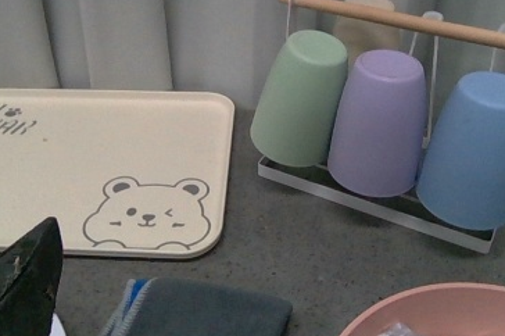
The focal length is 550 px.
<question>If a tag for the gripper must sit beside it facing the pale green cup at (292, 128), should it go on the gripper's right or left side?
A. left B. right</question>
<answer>B</answer>
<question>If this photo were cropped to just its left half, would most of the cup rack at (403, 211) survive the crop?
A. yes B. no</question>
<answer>B</answer>
